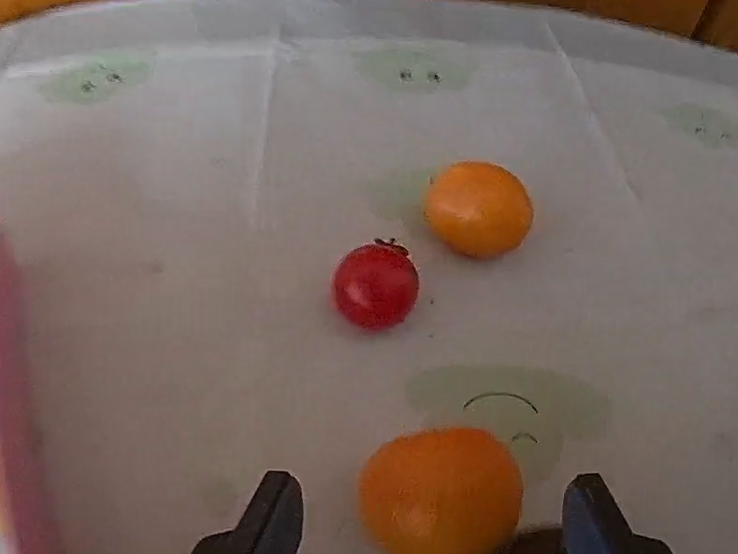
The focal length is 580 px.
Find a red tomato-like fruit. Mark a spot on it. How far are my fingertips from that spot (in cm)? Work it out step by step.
Where the fingertips would meet: pixel (429, 482), depth ≈ 13.1 cm
Red tomato-like fruit: pixel (375, 285), depth ≈ 17.9 cm
Forward = object depth - fingertip depth = 17.9 - 13.1 = 4.8 cm
Right of the fingertips ≈ -1.7 cm
Down from the fingertips ≈ -4.9 cm
Distance = √(forward² + right² + down²) = √(4.8² + (-1.7)² + (-4.9)²) = 7.1 cm
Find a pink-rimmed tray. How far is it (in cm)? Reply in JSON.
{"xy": [10, 391], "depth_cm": 13.6}
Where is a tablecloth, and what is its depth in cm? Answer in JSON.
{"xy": [716, 260], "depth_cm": 24.3}
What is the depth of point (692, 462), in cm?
18.5
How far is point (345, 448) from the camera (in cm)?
16.7
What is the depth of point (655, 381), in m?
0.201
